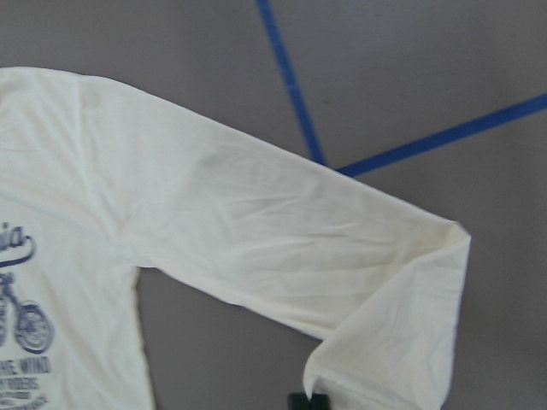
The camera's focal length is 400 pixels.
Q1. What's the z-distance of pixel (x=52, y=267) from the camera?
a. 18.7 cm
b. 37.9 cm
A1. b

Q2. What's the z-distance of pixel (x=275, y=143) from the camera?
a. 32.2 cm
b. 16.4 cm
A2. a

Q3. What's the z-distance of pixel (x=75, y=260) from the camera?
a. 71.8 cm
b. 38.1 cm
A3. b

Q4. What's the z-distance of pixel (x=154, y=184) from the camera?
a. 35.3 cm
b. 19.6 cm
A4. a

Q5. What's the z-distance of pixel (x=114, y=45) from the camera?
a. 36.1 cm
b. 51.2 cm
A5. a

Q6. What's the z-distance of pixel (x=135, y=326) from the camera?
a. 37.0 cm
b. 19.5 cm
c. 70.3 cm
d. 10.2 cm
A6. a

